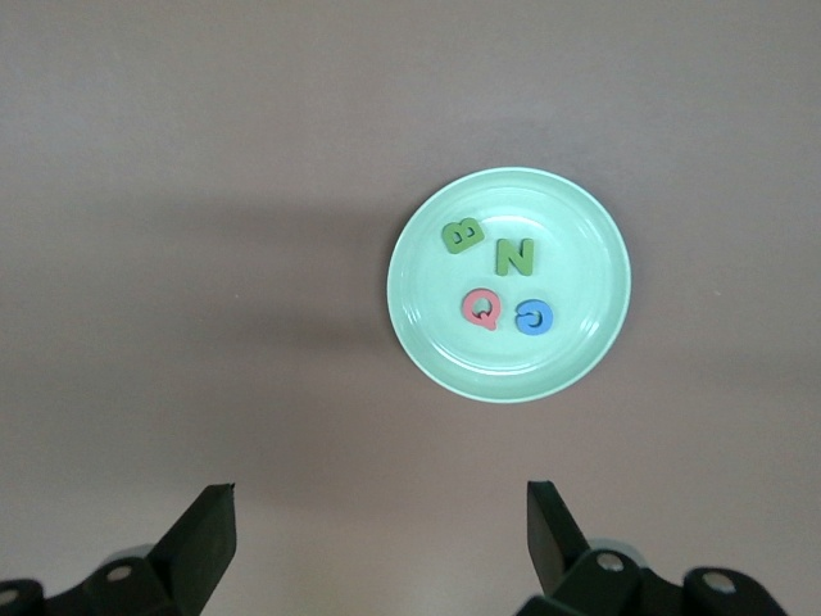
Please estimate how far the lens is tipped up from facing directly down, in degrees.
15°

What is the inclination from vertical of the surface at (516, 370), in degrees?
67°

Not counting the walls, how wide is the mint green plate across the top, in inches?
7.3 inches

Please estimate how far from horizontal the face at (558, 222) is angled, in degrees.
10°

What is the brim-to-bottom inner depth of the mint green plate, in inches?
0.8 inches

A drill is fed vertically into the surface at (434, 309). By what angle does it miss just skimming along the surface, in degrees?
79°

